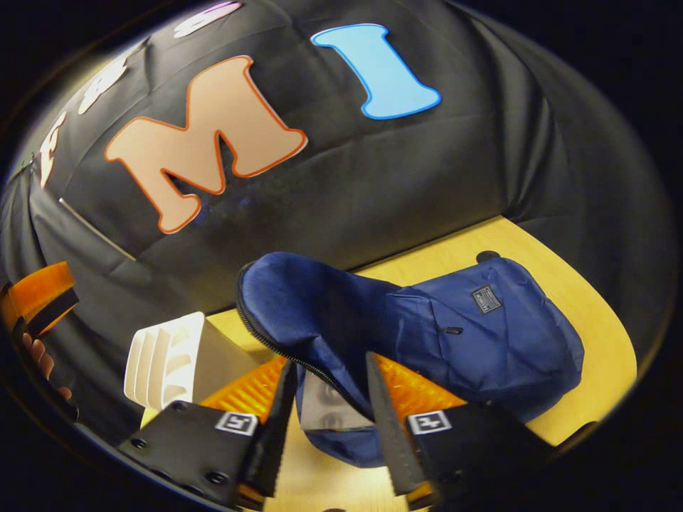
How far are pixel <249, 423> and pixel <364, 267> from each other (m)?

0.466m.

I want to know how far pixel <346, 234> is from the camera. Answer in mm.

439mm.

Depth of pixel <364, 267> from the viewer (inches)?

20.1in.

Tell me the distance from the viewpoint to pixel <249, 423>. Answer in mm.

53mm.

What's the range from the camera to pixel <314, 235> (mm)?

435mm.

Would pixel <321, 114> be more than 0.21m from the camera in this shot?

Yes.

